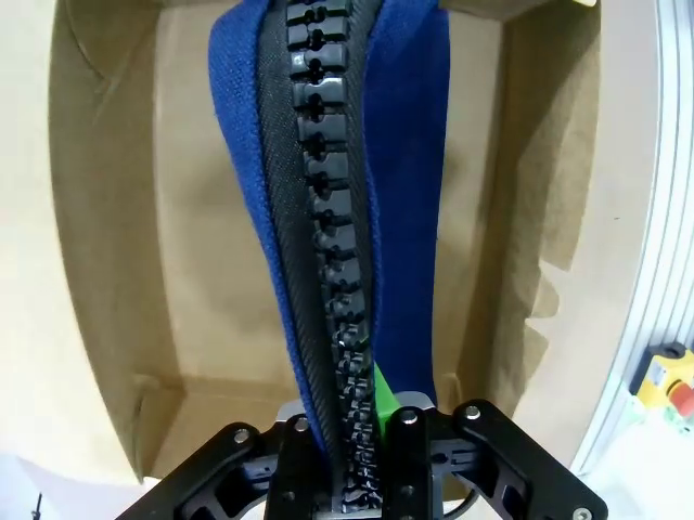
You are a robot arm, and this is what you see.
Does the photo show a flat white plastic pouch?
no
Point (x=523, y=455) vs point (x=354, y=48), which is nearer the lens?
point (x=354, y=48)
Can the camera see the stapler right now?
no
